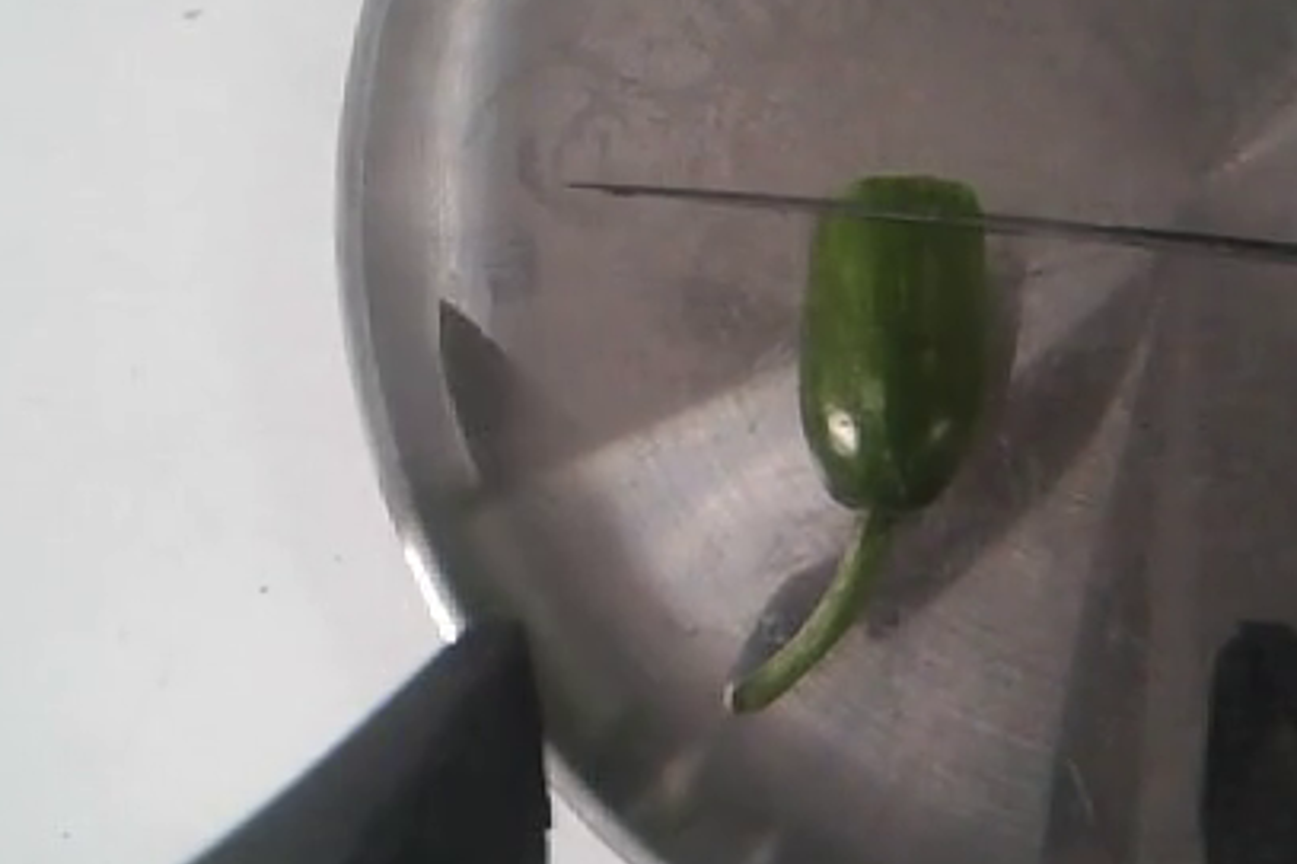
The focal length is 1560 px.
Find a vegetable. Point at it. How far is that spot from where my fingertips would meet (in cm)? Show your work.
Where the fingertips would meet: pixel (881, 735), depth ≈ 12.0 cm
Vegetable: pixel (897, 365), depth ≈ 21.3 cm
Ahead = object depth − fingertip depth = 21.3 − 12.0 = 9.3 cm
Right of the fingertips ≈ 0.3 cm
Down from the fingertips ≈ -2.5 cm
Distance = √(ahead² + right² + down²) = √(9.3² + 0.3² + (-2.5)²) = 9.6 cm
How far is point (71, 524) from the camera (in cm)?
23.5
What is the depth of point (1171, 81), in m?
0.252
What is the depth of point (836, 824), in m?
0.225
